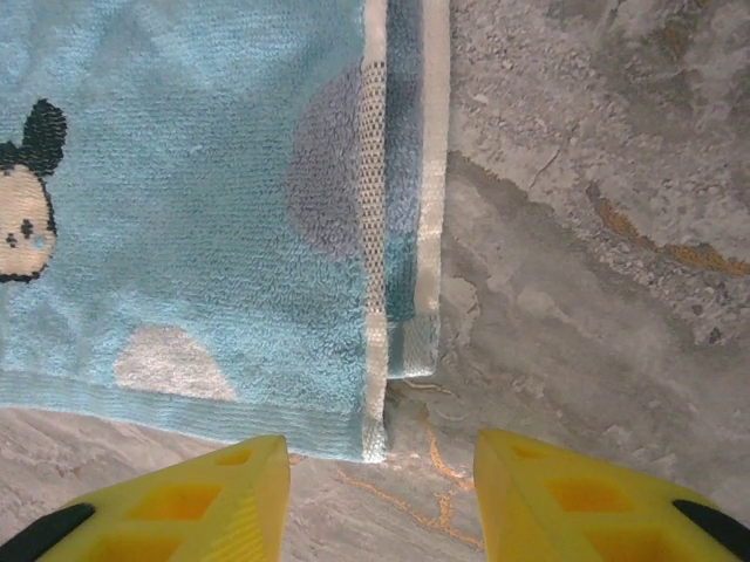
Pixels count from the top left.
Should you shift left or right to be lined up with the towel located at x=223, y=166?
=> Left
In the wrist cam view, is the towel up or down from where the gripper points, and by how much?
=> Up: 47mm
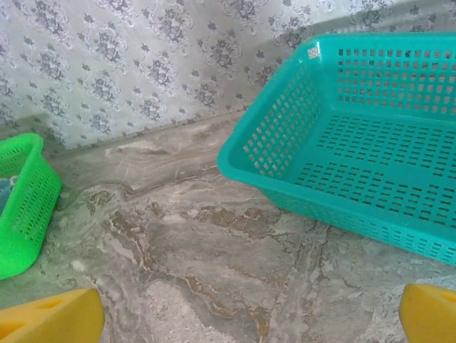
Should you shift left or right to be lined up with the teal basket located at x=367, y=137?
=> Right
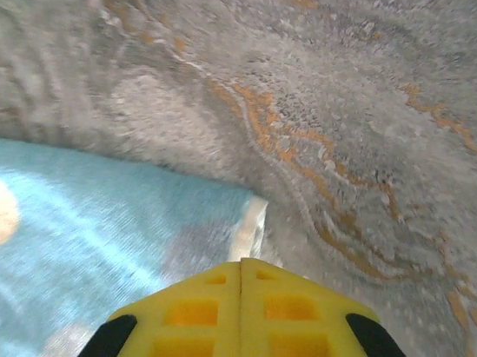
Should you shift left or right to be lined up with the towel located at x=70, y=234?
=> Left
